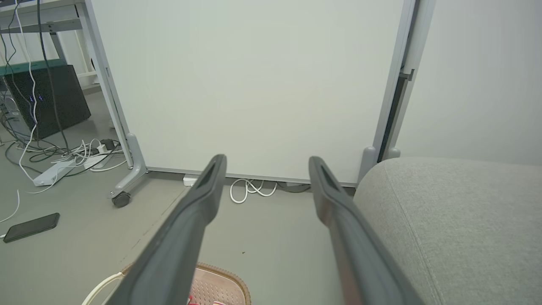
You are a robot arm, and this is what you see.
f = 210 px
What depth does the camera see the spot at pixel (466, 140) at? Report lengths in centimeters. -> Roughly 66.3 cm.
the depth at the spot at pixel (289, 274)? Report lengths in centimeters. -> 58.2 cm.
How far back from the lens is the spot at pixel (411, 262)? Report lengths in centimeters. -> Depth: 26.2 cm.
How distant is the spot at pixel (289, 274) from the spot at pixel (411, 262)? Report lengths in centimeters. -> 40.0 cm or so.
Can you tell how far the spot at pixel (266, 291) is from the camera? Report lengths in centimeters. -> Around 54.2 cm.
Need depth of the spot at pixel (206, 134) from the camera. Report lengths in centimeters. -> Approximately 81.8 cm.
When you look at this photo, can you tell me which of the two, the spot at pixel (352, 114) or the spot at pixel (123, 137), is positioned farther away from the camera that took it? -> The spot at pixel (123, 137) is the farther one.
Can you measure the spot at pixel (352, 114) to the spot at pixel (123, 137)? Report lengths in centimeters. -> About 107.3 cm.
